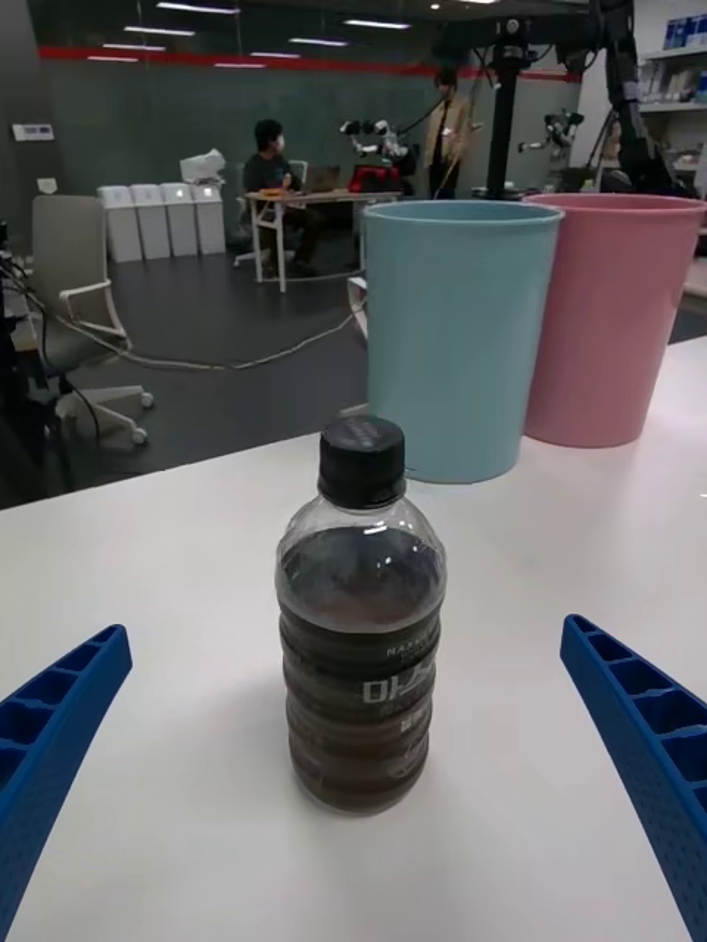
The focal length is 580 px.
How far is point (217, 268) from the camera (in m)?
5.96
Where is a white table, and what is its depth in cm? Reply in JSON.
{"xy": [178, 560], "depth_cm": 43.1}
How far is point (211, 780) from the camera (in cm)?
27.7
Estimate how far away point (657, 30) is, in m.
6.33
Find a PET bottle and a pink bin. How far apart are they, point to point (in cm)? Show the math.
PET bottle: at (361, 618), depth ≈ 20.5 cm
Pink bin: at (616, 318), depth ≈ 51.2 cm
Offset in the image plane ≈ 30.1 cm
Depth offset = 51.2 - 20.5 = 30.7 cm
Straight-line distance = √(offset in the image plane² + depth offset²) = √(30.1² + 30.7²) = 43.0 cm
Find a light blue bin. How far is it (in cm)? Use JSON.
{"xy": [454, 331], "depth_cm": 44.9}
